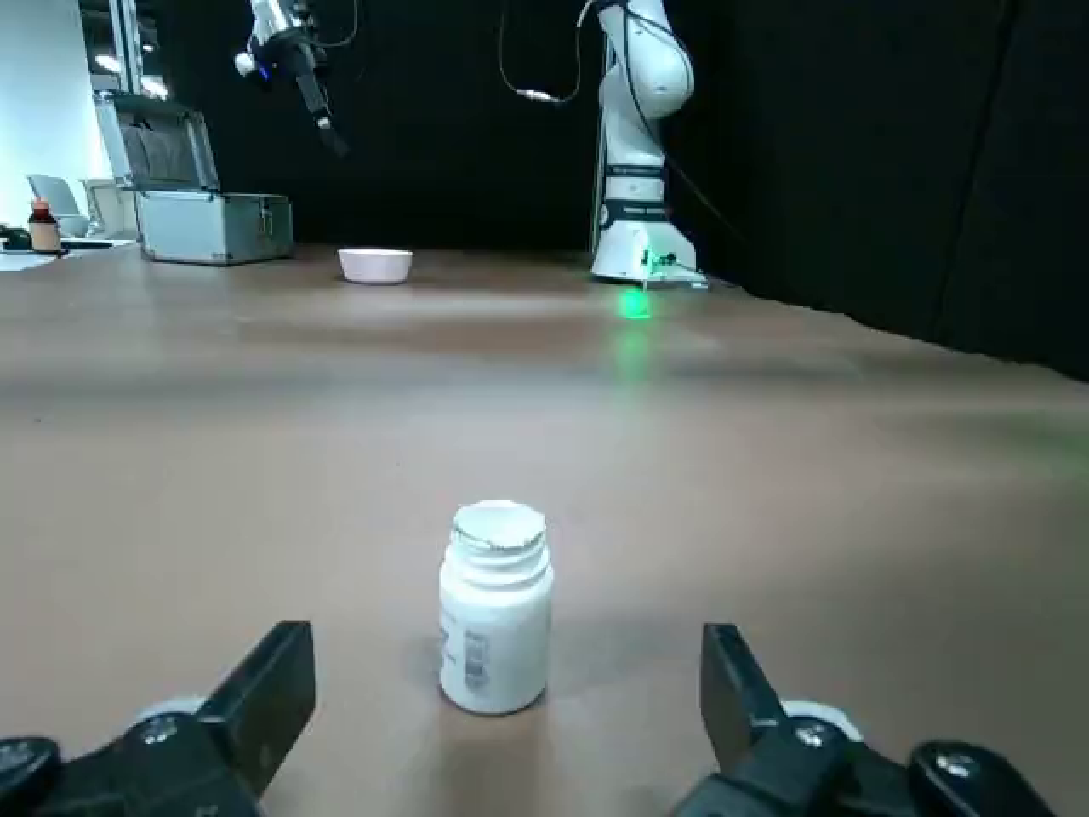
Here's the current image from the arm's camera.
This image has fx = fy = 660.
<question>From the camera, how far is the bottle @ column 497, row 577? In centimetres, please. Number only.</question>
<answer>17.9</answer>
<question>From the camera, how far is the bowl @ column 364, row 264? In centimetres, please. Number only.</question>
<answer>104.1</answer>
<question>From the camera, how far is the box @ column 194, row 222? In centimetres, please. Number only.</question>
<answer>114.7</answer>
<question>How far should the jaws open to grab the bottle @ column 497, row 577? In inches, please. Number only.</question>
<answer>1.2</answer>
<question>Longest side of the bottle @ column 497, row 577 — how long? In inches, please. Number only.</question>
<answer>2.4</answer>
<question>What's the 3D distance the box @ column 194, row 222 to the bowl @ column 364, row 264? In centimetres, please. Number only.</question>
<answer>36.0</answer>
